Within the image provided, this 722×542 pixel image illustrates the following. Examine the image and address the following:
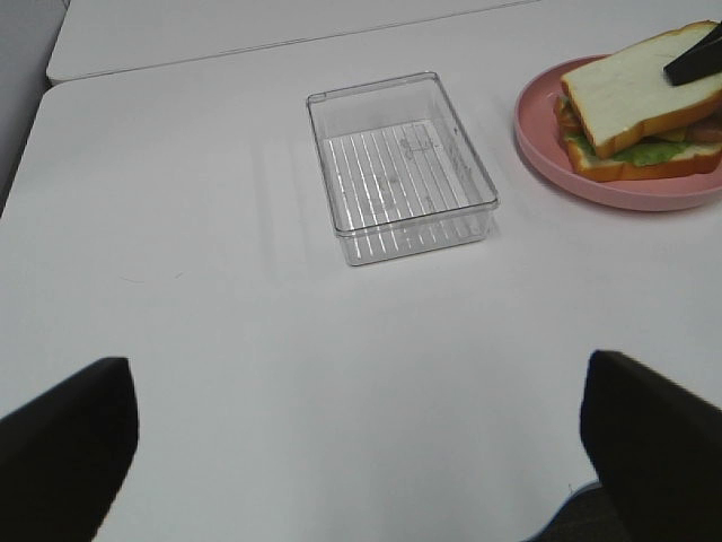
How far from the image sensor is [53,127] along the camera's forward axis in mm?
629

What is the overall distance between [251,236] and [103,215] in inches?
5.92

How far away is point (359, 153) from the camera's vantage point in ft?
1.831

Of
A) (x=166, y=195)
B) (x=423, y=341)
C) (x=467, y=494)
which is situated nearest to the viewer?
(x=467, y=494)

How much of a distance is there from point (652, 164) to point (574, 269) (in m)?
0.122

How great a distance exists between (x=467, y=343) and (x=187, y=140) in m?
0.369

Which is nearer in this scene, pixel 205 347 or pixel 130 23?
pixel 205 347

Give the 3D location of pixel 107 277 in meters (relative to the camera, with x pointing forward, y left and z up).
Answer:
(0.480, 0.215, -0.027)

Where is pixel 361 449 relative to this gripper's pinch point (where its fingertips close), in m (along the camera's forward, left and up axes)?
(0.245, -0.002, -0.102)

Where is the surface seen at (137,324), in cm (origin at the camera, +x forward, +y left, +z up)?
(44.5, 17.6, -6.3)

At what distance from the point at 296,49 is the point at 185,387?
0.455 meters

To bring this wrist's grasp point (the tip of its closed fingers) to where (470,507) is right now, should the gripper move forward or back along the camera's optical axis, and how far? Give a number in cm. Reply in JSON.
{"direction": "forward", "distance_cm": 21.7}

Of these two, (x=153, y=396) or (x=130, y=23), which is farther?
(x=130, y=23)

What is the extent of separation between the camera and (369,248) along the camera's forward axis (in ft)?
1.521

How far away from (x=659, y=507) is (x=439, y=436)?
0.284 metres

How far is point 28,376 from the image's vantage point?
0.424m

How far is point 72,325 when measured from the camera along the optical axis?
45.1cm

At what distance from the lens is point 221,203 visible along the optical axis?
1.730 feet

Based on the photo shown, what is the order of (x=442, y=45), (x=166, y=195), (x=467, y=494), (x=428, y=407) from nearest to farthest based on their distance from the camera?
(x=467, y=494) < (x=428, y=407) < (x=166, y=195) < (x=442, y=45)

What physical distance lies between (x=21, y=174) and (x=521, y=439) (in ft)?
1.775

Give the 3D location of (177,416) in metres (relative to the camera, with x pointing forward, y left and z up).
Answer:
(0.393, 0.127, -0.119)

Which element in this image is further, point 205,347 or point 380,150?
point 380,150

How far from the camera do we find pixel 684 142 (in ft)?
1.594

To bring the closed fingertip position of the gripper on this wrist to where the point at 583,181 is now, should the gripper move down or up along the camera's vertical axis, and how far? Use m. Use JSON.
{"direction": "up", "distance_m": 0.086}

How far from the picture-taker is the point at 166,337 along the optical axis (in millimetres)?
436

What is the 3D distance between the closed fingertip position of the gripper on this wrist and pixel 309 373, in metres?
0.293

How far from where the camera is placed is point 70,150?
59.9 cm
